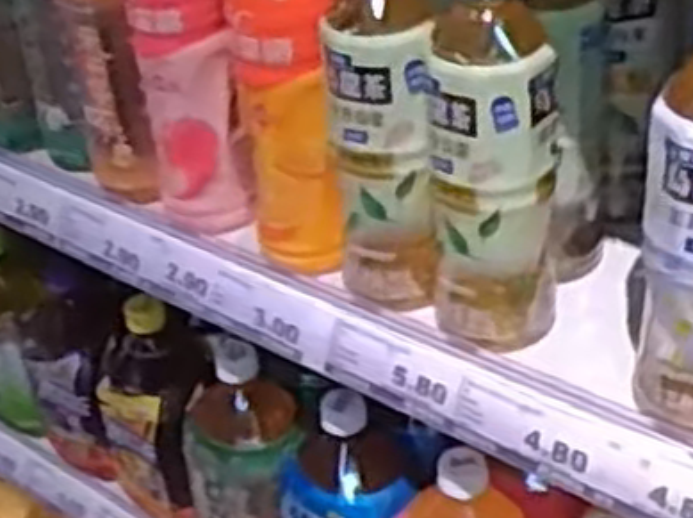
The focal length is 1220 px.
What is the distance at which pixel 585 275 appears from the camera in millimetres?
693

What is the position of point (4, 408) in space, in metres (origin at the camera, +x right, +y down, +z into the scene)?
(-0.310, 0.136, 1.099)

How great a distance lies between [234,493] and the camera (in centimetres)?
87.3

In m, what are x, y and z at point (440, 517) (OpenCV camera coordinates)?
(0.058, 0.160, 0.766)

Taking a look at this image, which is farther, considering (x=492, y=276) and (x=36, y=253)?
(x=36, y=253)

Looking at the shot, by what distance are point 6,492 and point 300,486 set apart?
559mm

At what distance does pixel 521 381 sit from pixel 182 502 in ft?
1.355

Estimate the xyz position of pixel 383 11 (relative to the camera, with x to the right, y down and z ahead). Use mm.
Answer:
(18, -120, 592)

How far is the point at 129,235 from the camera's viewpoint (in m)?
0.779

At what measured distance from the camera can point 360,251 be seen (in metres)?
0.684

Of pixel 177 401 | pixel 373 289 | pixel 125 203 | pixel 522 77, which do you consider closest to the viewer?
pixel 522 77

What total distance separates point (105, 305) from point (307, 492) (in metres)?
0.222

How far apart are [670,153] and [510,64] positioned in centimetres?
8.8

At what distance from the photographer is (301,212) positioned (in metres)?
0.699

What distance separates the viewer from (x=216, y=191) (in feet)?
2.464

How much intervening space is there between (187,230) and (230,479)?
0.205 m

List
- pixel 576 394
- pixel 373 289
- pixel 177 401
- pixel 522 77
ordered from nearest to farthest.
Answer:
1. pixel 522 77
2. pixel 576 394
3. pixel 373 289
4. pixel 177 401

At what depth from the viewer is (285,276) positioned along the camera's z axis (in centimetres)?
71.6

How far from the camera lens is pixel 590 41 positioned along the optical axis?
61.2cm

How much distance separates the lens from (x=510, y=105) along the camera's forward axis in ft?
1.855

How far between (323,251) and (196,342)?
240 millimetres

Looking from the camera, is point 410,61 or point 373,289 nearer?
point 410,61

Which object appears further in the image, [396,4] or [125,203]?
[125,203]
